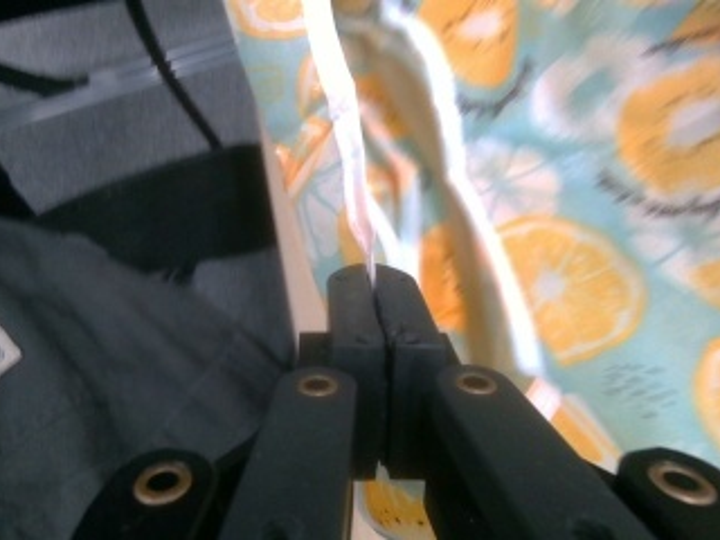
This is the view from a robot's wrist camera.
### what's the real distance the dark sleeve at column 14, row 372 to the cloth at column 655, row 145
28.8 centimeters

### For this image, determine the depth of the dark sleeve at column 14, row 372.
21.4 centimeters

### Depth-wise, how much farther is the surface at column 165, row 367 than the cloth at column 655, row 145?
4.2 centimeters

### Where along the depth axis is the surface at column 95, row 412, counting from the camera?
21.7 centimeters

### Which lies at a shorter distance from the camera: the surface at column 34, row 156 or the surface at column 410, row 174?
the surface at column 410, row 174

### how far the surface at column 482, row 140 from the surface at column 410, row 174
3.2 centimeters

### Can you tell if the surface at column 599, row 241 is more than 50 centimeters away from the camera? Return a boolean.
false

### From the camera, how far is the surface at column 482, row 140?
20.0 centimeters

